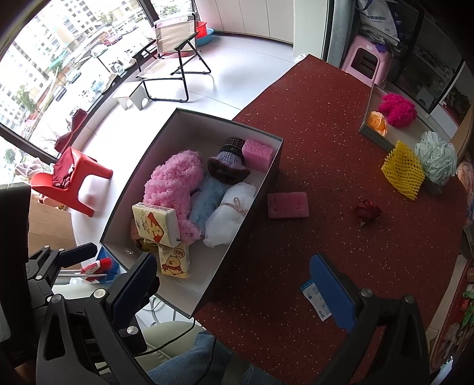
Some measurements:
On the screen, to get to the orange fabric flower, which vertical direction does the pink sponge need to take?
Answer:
up
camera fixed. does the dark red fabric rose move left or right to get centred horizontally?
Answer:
left
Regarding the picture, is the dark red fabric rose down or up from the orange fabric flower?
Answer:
down
